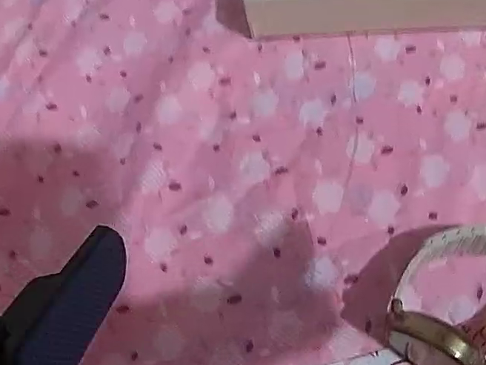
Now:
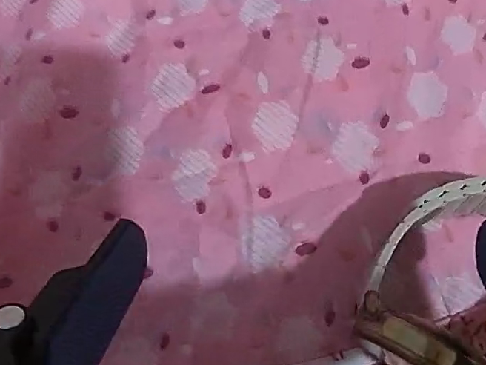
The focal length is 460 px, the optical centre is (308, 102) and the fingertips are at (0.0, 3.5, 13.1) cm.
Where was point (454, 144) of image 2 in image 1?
[454, 205]
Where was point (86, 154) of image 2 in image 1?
[189, 216]
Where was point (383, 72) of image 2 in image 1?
[403, 156]
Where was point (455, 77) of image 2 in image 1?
[455, 157]
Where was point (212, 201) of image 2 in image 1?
[284, 248]
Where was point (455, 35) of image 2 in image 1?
[455, 126]
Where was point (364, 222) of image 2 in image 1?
[391, 261]
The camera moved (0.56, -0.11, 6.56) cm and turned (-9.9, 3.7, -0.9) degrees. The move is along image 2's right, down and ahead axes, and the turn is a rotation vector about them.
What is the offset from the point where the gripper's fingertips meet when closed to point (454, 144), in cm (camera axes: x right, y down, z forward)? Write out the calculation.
Same point in image 1: (454, 205)
Lens distortion: too large to triangulate
Estimated depth ≈ 14.7 cm
Right of the camera = (x - centre x) × depth / focal length = (454 - 308) × 14.7 / 460 = 4.7 cm
Down from the camera = (y - centre y) × depth / focal length = (144 - 102) × 14.7 / 460 = 1.3 cm
From the fingertips = (right, down, depth) - fingertips = (4.7, 1.3, 14.7) - (0.0, 3.5, 13.1) = (4.7, -2.2, 1.6) cm
Between the fingers? no
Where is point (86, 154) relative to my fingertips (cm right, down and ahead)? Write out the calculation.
Same point in image 1: (189, 216)
Lens distortion: too large to triangulate
Estimated depth ≈ 14.1 cm
Right of the camera ≈ -7.5 cm
Down from the camera ≈ 1.7 cm
From the fingertips = (right, down, depth) - fingertips = (-7.5, 1.7, 14.1) - (0.0, 3.5, 13.1) = (-7.5, -1.8, 1.0) cm
Between the fingers? no
